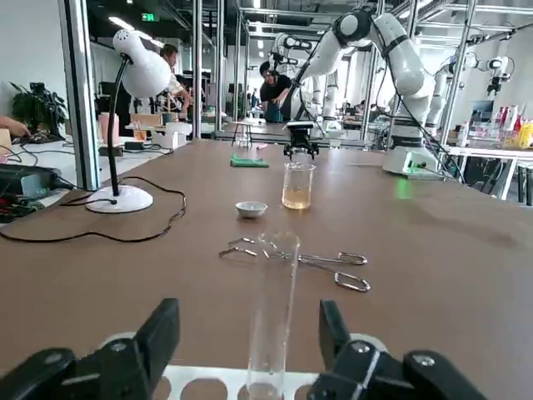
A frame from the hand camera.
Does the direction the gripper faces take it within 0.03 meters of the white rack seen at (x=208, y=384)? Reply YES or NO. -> NO
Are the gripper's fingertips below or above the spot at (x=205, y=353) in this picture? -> above
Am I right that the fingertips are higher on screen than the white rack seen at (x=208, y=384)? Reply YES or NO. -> YES
